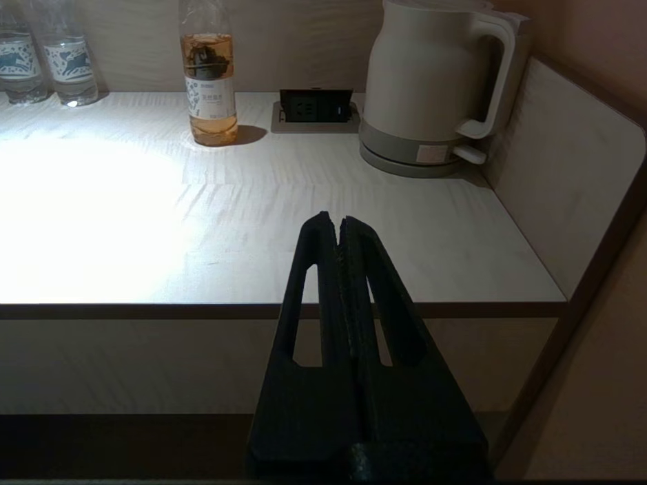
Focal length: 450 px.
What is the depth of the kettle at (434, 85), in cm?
51.7
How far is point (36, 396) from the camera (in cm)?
44.2
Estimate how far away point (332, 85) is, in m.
0.79
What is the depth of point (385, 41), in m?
0.51
